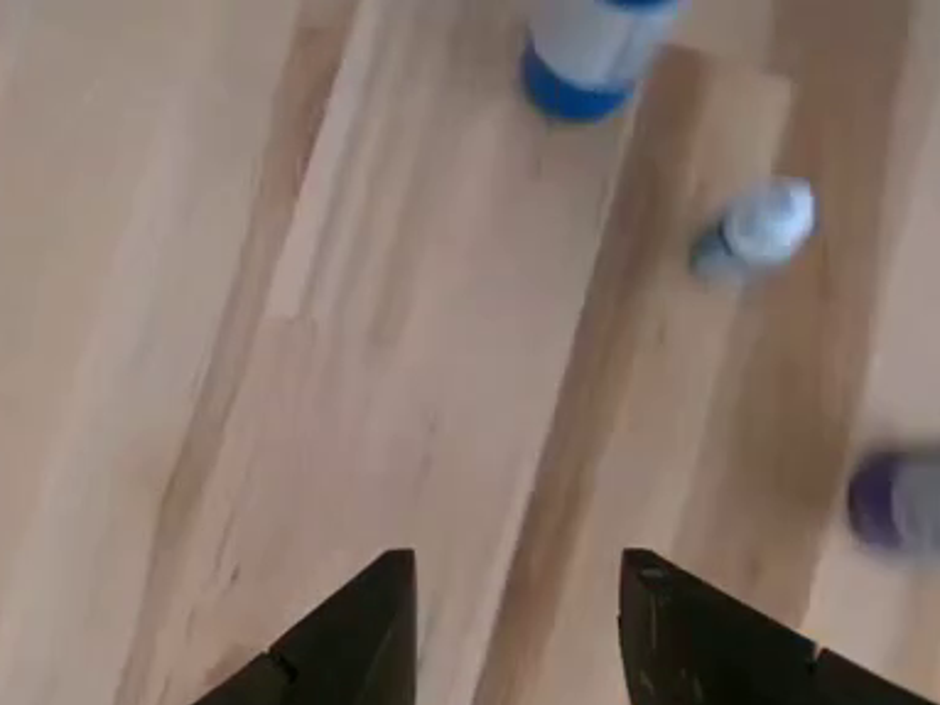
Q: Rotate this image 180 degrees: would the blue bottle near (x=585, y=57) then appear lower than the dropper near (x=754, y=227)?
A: Yes
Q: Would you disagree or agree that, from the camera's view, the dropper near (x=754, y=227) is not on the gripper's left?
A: Agree
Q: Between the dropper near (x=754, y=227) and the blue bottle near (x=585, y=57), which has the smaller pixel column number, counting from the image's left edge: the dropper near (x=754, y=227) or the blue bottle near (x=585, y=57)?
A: The blue bottle
